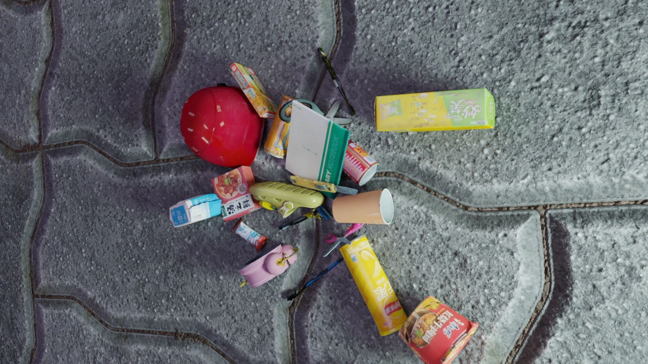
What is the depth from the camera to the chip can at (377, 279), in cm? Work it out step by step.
Edge pixels: (352, 240), (396, 331)
True size across the line of sight: about 22.3 cm
Size in pixels = sqrt((396 - 352)^2 + (331 - 240)^2) = 101 px
Focal length: about 460 px
Distance from the camera = focal length * true size / size in pixels = 460 * 22.3 / 101 = 101.6 cm
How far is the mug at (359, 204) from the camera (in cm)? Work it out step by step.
Edge pixels: (331, 206), (394, 206)
True size across the line of sight: about 13.8 cm
Size in pixels = 394 - 331 = 63 px
Distance from the camera = focal length * true size / size in pixels = 460 * 13.8 / 63 = 100.8 cm
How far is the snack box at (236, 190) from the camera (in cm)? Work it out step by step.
Edge pixels: (231, 170), (244, 215)
True size across the line of sight: about 12.0 cm
Size in pixels = sqrt((244 - 231)^2 + (215 - 170)^2) = 47 px
Distance from the camera = focal length * true size / size in pixels = 460 * 12.0 / 47 = 117.4 cm
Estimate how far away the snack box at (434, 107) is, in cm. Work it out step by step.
Edge pixels: (374, 114), (495, 108)
True size across the line of sight: about 24.0 cm
Size in pixels = sqrt((495 - 374)^2 + (114 - 108)^2) = 121 px
Distance from the camera = focal length * true size / size in pixels = 460 * 24.0 / 121 = 91.2 cm
